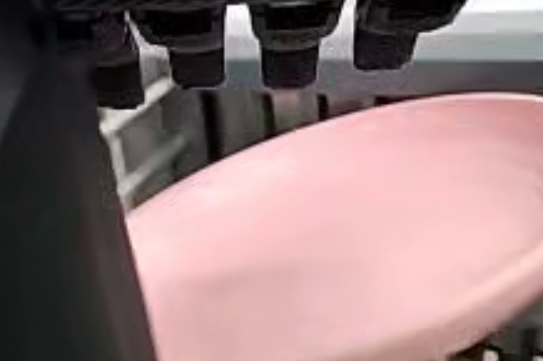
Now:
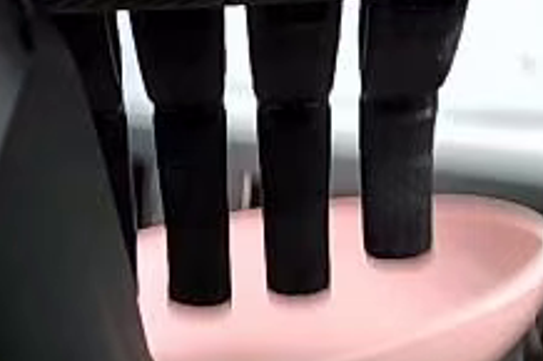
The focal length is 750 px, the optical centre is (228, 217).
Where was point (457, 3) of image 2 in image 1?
on the gripper
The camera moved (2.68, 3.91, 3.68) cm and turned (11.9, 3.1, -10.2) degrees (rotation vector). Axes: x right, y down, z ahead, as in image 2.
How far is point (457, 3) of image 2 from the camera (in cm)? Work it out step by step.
Same point in image 1: it moves with the camera, so can't triangulate
Depth by eye: about 10.7 cm
